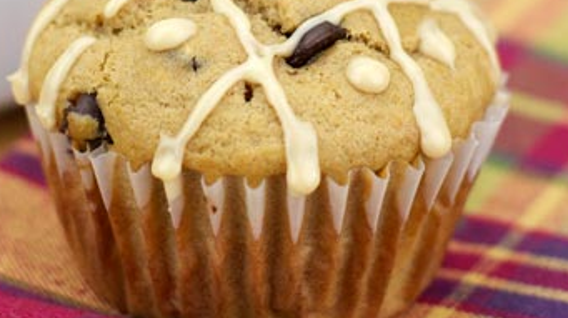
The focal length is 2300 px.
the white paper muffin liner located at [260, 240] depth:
34.1 cm
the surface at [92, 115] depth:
34.4 cm
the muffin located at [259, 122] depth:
33.6 cm
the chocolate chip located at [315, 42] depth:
34.5 cm
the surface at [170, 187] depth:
33.4 cm
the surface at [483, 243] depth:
38.0 cm
